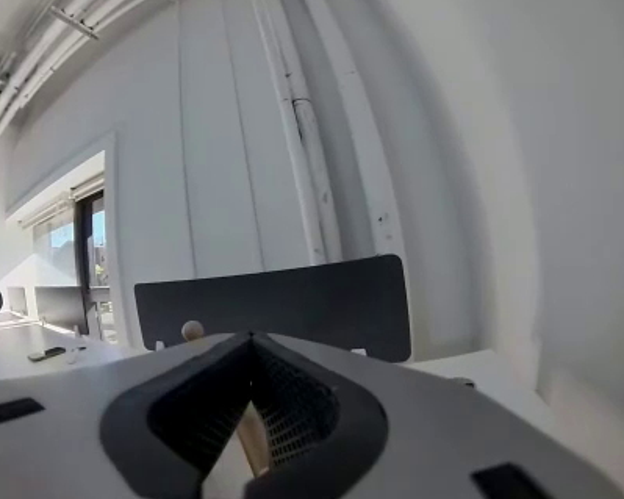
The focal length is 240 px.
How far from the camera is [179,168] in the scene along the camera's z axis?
2.892ft

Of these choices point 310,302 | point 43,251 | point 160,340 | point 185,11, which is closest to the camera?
point 310,302

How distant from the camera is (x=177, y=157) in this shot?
2.896 ft

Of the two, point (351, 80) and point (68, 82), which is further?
point (68, 82)

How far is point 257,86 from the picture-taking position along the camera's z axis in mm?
817

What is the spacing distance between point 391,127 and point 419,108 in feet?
0.439

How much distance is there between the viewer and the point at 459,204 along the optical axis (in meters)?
0.737

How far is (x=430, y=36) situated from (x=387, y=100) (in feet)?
0.878

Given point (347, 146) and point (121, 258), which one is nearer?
point (347, 146)

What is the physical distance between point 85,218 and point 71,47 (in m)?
1.379

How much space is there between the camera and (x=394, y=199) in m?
0.697

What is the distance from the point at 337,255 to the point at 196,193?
0.618m

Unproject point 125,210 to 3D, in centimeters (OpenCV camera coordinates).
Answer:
(-91.6, -17.6, 93.3)

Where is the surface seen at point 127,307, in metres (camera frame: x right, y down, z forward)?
(-0.887, 0.319, 0.942)

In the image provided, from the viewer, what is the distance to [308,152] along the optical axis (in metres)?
0.727

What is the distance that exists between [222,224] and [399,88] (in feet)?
2.777

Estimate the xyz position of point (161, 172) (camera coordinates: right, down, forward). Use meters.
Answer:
(-0.677, -0.343, 0.896)

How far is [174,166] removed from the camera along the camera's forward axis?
2.908 ft

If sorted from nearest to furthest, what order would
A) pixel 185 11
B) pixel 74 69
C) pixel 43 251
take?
pixel 185 11 → pixel 74 69 → pixel 43 251

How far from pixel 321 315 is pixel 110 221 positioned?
114.4 centimetres

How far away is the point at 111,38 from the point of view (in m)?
0.944

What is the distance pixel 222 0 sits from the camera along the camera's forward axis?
2.674ft

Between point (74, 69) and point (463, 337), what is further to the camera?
point (74, 69)
